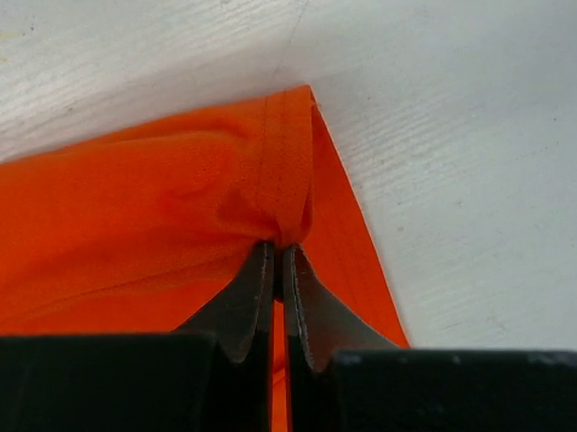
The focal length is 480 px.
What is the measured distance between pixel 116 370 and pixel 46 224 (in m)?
0.178

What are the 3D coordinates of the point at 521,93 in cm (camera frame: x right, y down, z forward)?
(9.6, -5.1, 19.5)

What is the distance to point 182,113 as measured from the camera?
0.628 ft

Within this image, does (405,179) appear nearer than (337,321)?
No

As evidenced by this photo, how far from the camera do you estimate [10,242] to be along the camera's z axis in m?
0.193

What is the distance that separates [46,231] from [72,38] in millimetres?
78

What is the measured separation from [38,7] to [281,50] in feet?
0.314

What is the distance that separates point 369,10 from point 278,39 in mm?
37

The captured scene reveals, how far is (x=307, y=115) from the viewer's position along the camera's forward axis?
0.177m

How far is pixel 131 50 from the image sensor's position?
18.5 centimetres

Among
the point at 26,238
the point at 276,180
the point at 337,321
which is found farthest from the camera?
the point at 26,238

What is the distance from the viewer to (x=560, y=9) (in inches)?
7.21

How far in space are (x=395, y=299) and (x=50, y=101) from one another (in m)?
0.176

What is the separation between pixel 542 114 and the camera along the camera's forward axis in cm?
19.8

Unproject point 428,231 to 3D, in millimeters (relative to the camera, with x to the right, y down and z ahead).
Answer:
(63, 7, 215)

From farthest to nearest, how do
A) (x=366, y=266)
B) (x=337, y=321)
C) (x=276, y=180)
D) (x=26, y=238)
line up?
(x=366, y=266) > (x=26, y=238) > (x=276, y=180) > (x=337, y=321)

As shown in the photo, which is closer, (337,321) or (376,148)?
(337,321)

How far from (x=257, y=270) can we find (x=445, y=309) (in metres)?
0.143

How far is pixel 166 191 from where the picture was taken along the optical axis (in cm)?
18.0

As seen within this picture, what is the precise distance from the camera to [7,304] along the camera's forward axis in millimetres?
206

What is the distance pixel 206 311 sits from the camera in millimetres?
91

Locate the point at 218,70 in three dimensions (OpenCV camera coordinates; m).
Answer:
(-0.028, -0.058, 0.189)

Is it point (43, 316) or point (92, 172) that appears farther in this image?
point (43, 316)
